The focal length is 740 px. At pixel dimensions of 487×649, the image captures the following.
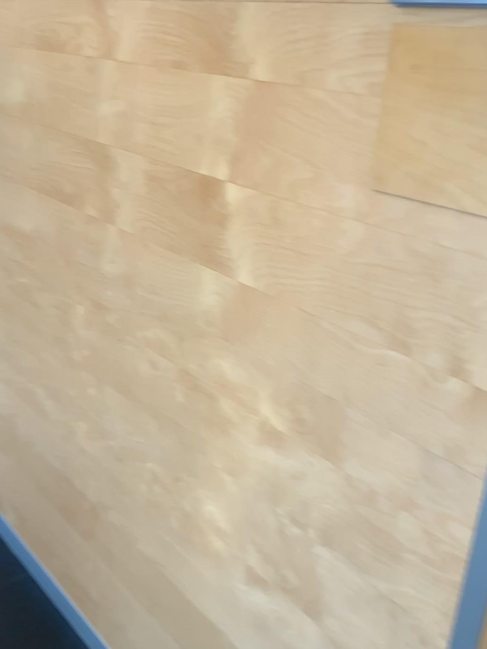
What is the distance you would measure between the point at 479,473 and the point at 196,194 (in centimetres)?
61

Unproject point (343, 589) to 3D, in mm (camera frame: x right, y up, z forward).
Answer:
(147, -388, 1084)

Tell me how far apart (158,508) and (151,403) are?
0.23 metres

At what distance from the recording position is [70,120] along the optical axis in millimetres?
1492

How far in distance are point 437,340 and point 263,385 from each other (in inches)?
13.5

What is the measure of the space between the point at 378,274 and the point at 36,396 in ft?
4.11

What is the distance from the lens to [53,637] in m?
1.95

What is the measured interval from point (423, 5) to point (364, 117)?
0.14 metres

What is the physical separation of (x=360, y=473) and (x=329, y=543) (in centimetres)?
15

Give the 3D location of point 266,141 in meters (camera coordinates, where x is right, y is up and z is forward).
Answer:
(0.03, 0.25, 1.03)

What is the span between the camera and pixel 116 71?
1318mm

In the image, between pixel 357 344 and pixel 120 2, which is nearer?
pixel 357 344

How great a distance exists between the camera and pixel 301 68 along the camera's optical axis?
37.6 inches

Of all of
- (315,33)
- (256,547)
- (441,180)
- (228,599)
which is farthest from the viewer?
(228,599)

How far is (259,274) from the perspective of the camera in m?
1.10

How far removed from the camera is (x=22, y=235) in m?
1.78

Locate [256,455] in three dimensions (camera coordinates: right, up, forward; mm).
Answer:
(20, -212, 1193)

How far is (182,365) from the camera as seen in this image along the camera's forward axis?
4.34 ft

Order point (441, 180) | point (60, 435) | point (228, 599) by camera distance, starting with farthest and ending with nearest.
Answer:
point (60, 435) → point (228, 599) → point (441, 180)

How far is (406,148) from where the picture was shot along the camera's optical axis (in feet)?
2.80

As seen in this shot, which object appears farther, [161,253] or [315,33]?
[161,253]

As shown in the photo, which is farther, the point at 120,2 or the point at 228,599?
the point at 228,599

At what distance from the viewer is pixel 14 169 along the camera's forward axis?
5.72 feet
